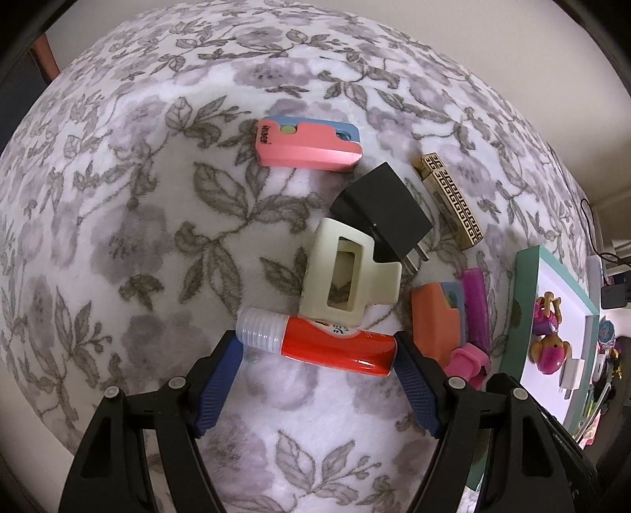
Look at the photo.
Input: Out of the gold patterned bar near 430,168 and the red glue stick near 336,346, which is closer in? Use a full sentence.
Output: Measured from the camera, the closer of the gold patterned bar near 430,168 and the red glue stick near 336,346 is the red glue stick.
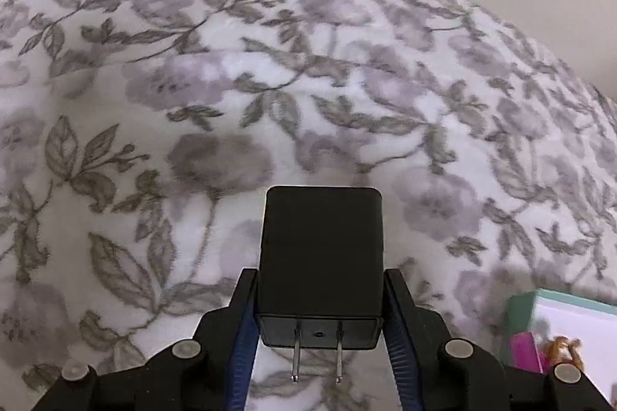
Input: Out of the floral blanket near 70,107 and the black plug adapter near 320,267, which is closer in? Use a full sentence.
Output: Measured from the camera, the closer of the floral blanket near 70,107 and the black plug adapter near 320,267 is the black plug adapter.
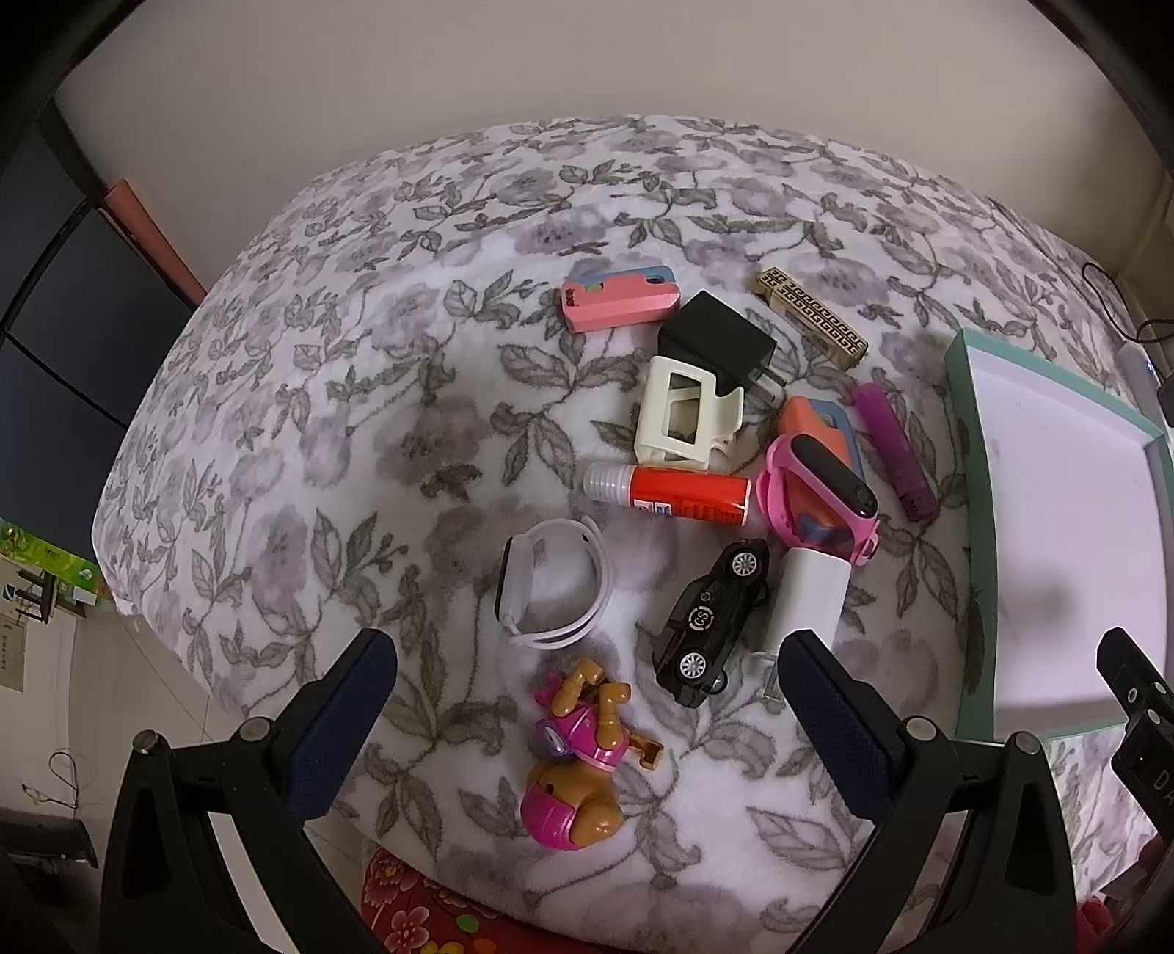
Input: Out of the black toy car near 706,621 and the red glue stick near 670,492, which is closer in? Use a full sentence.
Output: Measured from the camera, the closer of the black toy car near 706,621 and the red glue stick near 670,492 is the black toy car.
